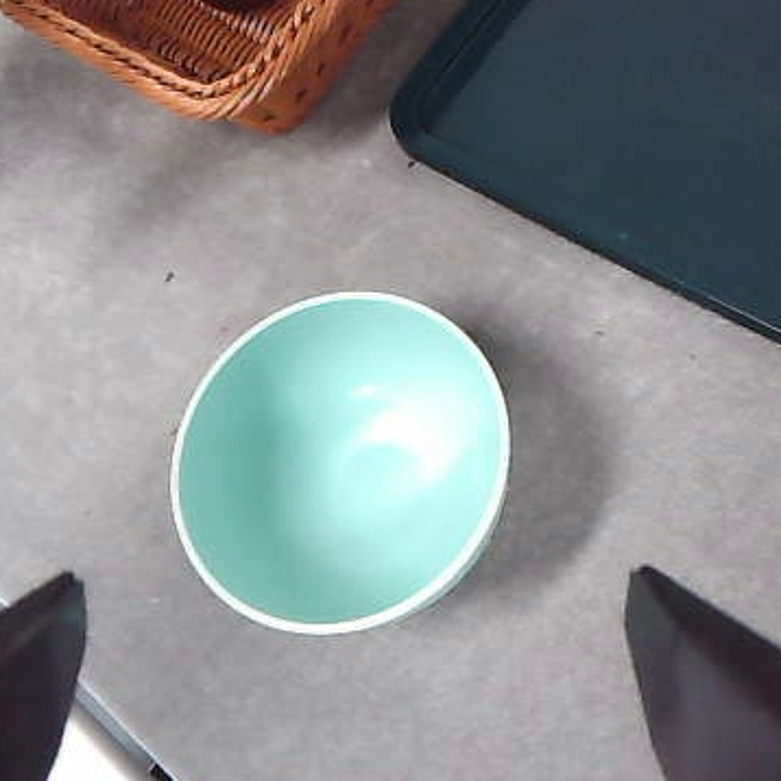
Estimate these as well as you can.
From the end effector fingertips to the teal bowl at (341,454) it is 26 cm.
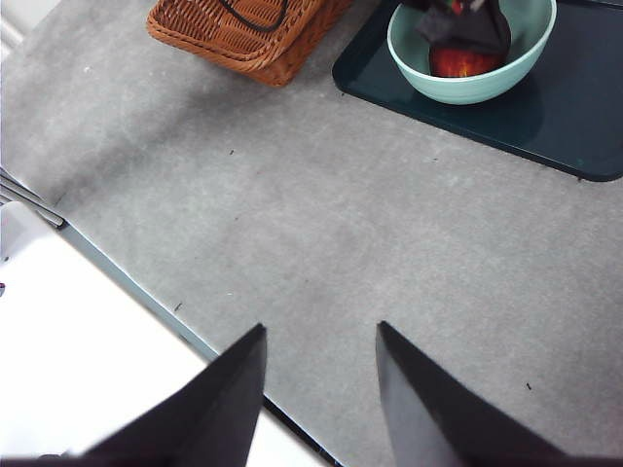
From the end effector fingertips to the teal bowl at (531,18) it is 33 cm.
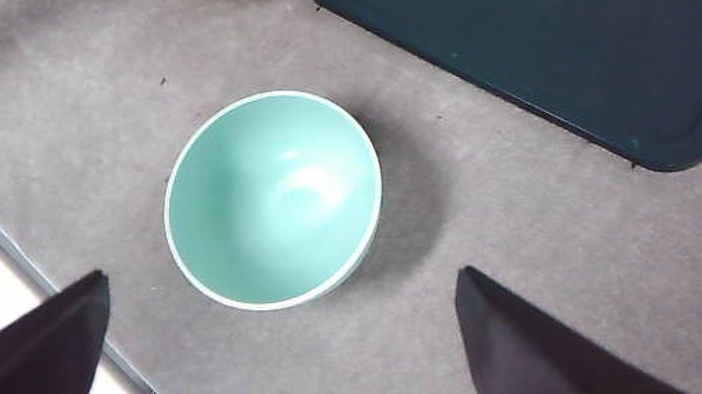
From the end effector fingertips to the teal bowl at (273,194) it is 26 cm.
